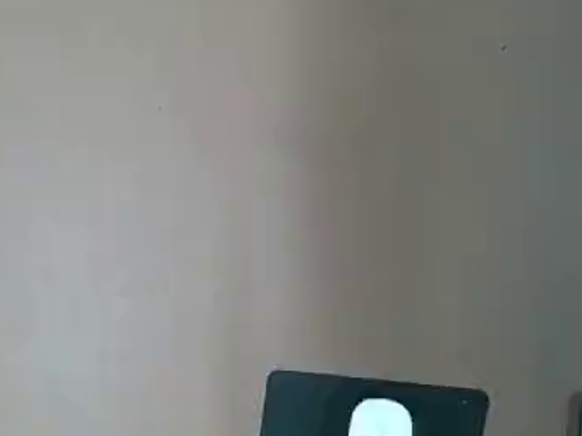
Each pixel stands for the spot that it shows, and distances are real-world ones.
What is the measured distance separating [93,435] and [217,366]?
136 mm

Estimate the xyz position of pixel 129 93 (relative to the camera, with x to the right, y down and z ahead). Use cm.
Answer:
(-14.1, -10.9, 57.1)

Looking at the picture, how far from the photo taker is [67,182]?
574 mm

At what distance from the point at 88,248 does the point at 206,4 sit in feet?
0.778

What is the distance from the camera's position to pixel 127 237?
0.587 metres

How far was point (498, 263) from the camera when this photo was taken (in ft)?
2.055

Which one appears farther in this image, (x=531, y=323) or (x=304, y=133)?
(x=531, y=323)

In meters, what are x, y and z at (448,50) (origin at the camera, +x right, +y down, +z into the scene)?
(0.133, -0.143, 0.596)

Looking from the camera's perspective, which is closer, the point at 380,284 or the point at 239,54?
the point at 239,54

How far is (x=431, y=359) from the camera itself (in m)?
0.632

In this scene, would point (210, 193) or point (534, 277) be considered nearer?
point (210, 193)

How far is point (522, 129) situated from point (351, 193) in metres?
0.158

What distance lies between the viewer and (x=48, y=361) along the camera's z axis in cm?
59.4

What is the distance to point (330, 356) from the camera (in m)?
0.622

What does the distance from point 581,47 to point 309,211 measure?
269 mm

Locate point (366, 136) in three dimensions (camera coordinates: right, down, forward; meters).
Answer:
(0.064, -0.071, 0.598)

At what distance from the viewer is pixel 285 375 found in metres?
0.619

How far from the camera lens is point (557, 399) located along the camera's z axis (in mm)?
650

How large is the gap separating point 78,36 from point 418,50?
0.959 ft

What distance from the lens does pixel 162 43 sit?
1.865 feet

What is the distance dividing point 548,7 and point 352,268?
0.907 ft
